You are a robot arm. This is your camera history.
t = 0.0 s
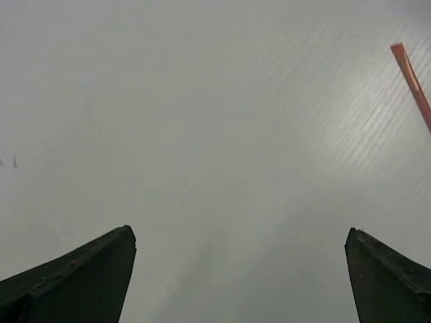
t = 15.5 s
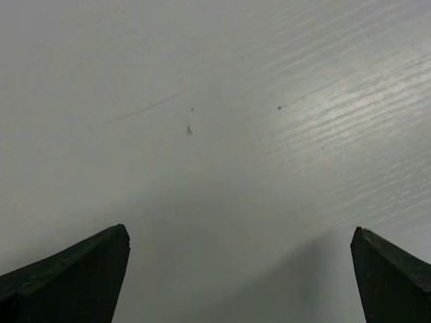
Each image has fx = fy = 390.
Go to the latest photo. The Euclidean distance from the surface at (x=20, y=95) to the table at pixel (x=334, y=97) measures 0.138 meters.
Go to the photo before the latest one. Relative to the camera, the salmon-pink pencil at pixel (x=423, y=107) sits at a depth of 0.271 meters.
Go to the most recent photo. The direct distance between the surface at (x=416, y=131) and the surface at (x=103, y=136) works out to 0.139 meters.
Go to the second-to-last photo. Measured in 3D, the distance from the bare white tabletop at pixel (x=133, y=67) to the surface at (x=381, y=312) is 0.291 meters.
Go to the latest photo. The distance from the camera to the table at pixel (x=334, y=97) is 0.171 meters.
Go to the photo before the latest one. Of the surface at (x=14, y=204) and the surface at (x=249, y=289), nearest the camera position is the surface at (x=249, y=289).
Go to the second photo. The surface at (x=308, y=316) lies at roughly 0.168 meters from the camera.
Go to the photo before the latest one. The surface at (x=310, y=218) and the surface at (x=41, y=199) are 0.236 meters apart.
